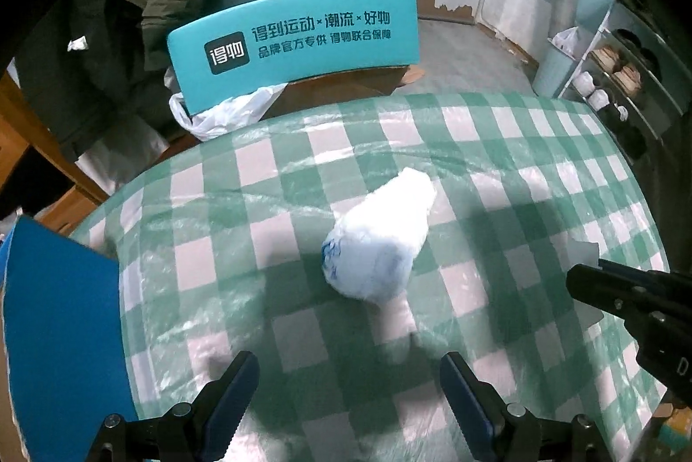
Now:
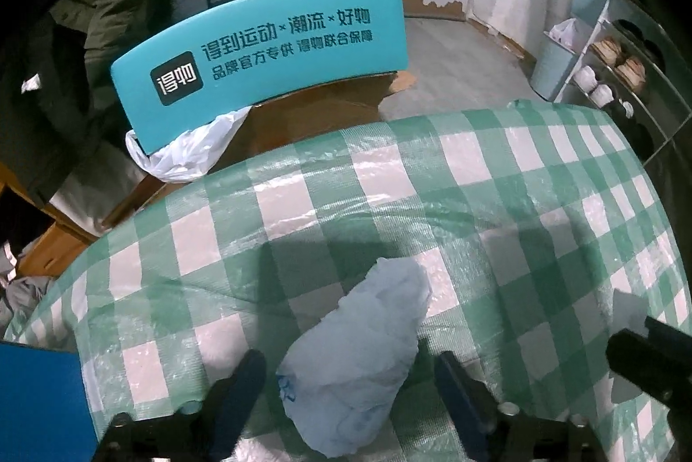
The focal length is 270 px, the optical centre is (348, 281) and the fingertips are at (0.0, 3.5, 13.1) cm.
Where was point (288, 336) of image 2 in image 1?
[327, 227]
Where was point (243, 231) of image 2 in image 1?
[297, 157]
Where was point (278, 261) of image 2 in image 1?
[323, 178]
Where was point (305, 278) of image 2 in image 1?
[342, 190]
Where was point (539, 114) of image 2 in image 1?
[522, 100]
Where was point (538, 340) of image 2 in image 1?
[521, 256]
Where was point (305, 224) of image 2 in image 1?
[344, 155]
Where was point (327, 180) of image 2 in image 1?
[360, 128]
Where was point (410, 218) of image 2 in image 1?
[419, 158]
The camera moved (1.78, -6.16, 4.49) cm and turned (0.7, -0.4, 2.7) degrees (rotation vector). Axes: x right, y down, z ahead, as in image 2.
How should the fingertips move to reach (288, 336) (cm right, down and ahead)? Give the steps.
Match in image 1: (327, 227)
Lens distortion: small
With the camera's turn undone = (327, 227) rotated by (-0.7, 0.4, -2.7) degrees = (327, 231)
Shift in y = 231 - 336 = -105 px
Pixels from centre = 231 - 281 = -50 px
Depth = (focal length · move down - pixels from centre · move ahead) / shift = (270 · (-6.16) - (-50) · 4.49) / (-105) = (-1663.2 - (-224.5)) / (-105) = -1438.7 / (-105) = 13.7 cm
Right of the camera = (x - centre x) · depth / focal length = (288 - 348) · 13.7 / 270 = -3.0 cm
Down from the camera = (y - centre y) · depth / focal length = (336 - 281) · 13.7 / 270 = 2.8 cm
Offset = (right, down, depth) - fingertips = (-3.0, 2.8, 13.7) - (0.0, 3.5, 13.1) = (-3.0, -0.7, 0.6) cm
Would the fingertips close on that exact spot? maybe
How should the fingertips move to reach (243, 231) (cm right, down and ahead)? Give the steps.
Match in image 1: (297, 157)
Lens distortion: too large to triangulate
Depth ≈ 14.4 cm
Right of the camera ≈ -5.9 cm
Down from the camera ≈ -2.8 cm
Offset = (right, down, depth) - fingertips = (-5.9, -2.8, 14.4) - (0.0, 3.5, 13.1) = (-5.9, -6.3, 1.3) cm
Would the fingertips close on that exact spot? no
